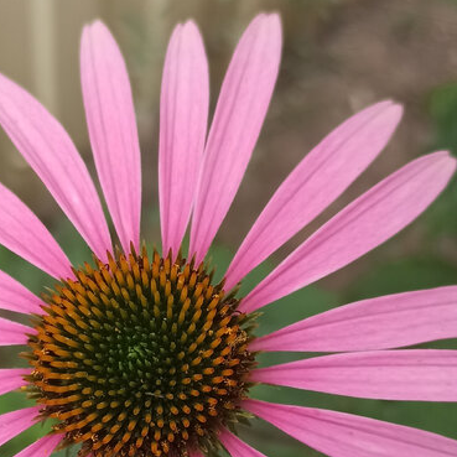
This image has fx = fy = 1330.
From where this photo was taken, how far away is the flower disc florets, in millimeters? Digits only.
Answer: 184
